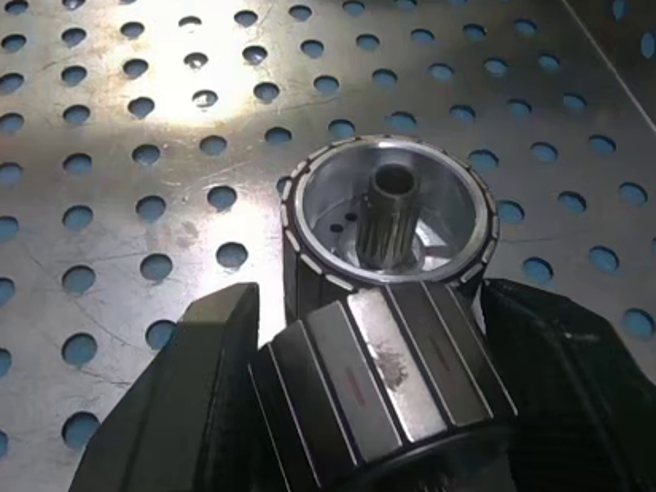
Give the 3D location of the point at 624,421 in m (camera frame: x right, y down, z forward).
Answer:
(0.032, 0.019, 0.069)

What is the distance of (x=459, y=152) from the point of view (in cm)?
15.6

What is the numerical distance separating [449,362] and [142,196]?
84 mm

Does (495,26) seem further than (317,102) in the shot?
Yes

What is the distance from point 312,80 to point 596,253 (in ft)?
0.272

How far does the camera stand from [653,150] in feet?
0.531

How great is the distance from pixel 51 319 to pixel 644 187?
0.138 m

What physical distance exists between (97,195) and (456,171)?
0.261 ft

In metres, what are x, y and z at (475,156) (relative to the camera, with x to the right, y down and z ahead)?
(0.036, -0.022, 0.157)

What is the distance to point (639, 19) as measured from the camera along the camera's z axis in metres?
0.171

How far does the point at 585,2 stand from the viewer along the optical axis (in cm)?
19.1

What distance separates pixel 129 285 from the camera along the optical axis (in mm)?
126

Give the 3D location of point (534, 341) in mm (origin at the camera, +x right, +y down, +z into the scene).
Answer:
(27, 13, 84)

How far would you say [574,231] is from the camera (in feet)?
0.472

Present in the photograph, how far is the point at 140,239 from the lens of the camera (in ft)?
0.435

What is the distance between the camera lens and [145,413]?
70 millimetres

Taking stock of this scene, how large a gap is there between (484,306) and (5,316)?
0.091 metres

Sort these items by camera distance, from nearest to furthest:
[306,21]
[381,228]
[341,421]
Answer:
[341,421], [381,228], [306,21]

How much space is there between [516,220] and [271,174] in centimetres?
5.8

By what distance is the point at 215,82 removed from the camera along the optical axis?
0.164 m

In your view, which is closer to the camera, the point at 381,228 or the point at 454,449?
the point at 454,449

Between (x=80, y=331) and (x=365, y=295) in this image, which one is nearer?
(x=365, y=295)

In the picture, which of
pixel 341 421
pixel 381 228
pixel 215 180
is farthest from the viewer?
pixel 215 180
